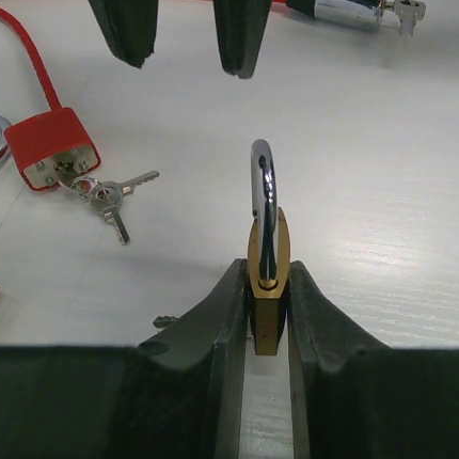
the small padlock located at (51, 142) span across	1.3 inches
